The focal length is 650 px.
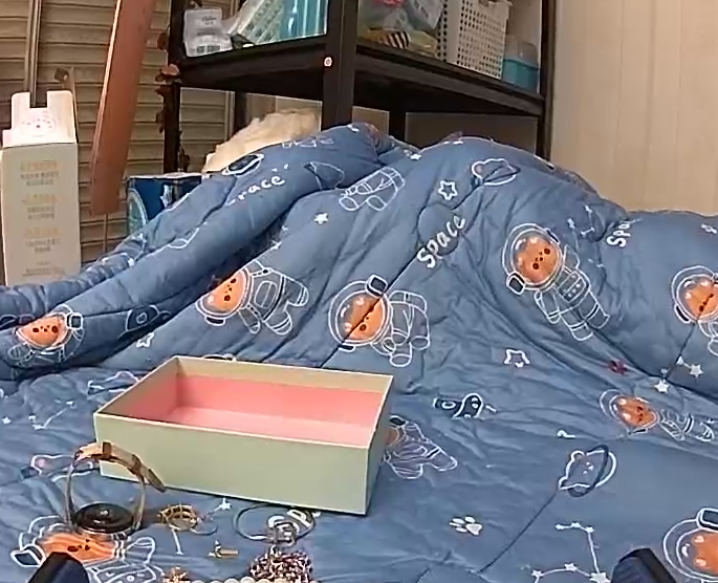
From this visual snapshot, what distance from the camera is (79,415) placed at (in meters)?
0.514

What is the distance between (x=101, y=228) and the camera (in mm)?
1278

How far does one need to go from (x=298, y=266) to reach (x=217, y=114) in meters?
1.663

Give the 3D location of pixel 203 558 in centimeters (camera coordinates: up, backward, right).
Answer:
(-15.4, -34.5, -9.1)

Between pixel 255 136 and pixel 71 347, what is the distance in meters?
0.586

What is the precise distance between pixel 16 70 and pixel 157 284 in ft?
4.300

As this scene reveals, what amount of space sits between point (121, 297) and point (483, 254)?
0.386 metres

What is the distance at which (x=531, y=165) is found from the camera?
2.498 ft

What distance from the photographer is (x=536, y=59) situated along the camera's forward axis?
1540 mm

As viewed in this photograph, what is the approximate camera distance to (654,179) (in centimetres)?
142.2

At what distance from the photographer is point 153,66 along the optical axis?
1.394 m

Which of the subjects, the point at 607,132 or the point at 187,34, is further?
the point at 607,132

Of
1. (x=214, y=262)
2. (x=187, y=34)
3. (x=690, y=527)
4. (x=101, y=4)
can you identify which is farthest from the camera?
(x=101, y=4)

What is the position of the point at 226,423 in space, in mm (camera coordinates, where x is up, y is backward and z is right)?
(-113, -542, -115)

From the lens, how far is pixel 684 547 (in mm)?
366

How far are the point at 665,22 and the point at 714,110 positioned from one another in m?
0.247

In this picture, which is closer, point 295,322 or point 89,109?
point 295,322

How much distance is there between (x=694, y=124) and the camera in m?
1.334

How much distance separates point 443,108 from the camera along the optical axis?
161.9cm

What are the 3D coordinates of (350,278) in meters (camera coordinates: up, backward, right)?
(0.014, -0.669, -0.009)

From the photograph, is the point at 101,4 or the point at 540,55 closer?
the point at 540,55

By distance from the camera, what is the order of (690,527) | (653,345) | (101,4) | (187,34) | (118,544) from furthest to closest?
(101,4), (187,34), (653,345), (690,527), (118,544)

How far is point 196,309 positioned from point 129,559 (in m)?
0.353
